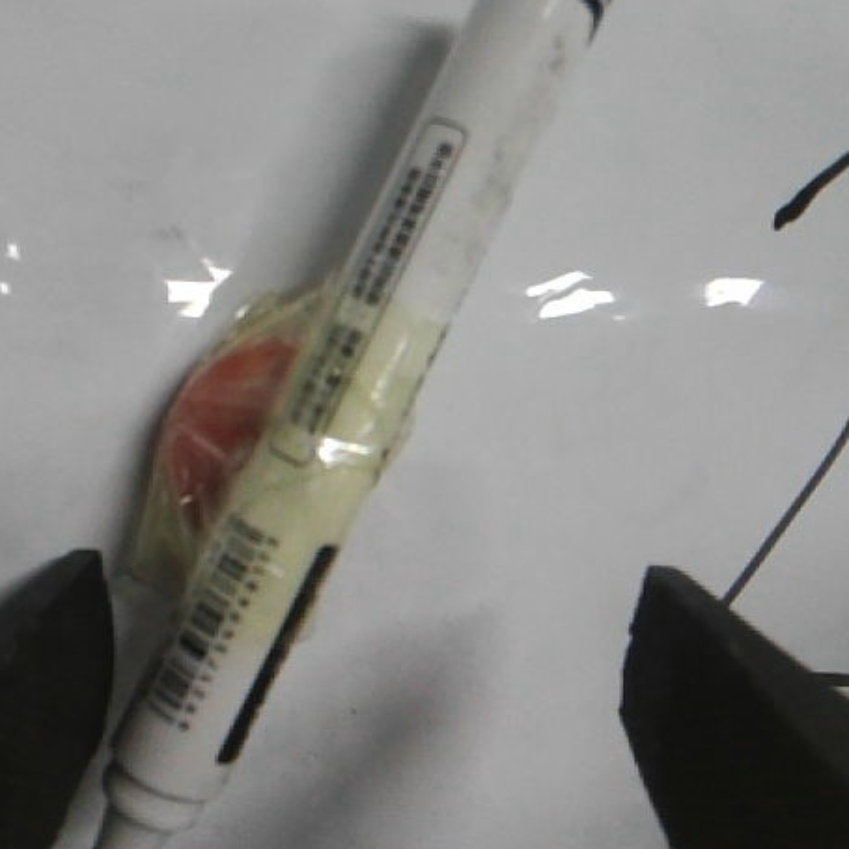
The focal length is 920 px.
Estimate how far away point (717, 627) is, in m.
0.096
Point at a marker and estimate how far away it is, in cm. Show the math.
Pixel: (390, 306)
Edges: (292, 371), (403, 424)
Size in the image = √((403 − 292)² + (424 − 371)²) = 123 px
Physical size ≈ 1.4 cm
Distance = focal length × physical size ÷ size in the image = 920 × 1.4 ÷ 123 = 10.5 cm
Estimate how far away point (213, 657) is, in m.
0.103
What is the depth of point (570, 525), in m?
0.148
